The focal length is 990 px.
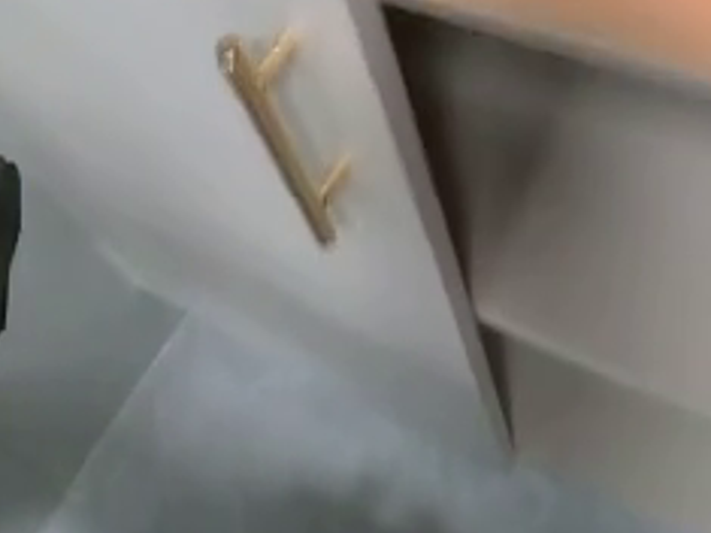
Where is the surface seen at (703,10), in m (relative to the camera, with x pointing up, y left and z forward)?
(0.070, -0.095, 0.270)

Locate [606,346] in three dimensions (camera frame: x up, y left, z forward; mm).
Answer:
(-45, -142, 573)

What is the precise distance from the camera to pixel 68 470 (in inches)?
43.60

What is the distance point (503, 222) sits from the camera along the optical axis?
2.040ft

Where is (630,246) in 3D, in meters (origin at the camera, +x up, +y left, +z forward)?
(0.012, -0.163, 0.597)

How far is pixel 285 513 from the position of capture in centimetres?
105.1

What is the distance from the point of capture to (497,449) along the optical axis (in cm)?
91.8

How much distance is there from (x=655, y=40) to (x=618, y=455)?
59.5 cm

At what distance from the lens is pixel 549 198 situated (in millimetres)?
619

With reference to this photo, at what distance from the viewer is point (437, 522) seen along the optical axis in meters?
1.010

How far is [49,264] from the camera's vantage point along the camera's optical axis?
94.3 centimetres

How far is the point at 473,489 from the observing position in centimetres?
101.4

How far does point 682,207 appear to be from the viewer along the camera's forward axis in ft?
1.962

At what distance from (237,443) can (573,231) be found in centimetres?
58.8
